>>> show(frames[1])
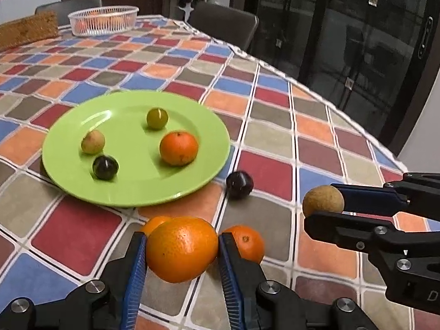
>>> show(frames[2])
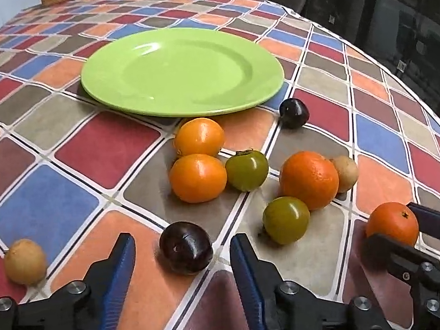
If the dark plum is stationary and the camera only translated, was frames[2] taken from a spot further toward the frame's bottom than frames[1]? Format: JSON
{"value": "no"}
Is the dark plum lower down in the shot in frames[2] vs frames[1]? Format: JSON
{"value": "yes"}
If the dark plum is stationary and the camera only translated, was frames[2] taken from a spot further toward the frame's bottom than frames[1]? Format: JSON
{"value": "no"}
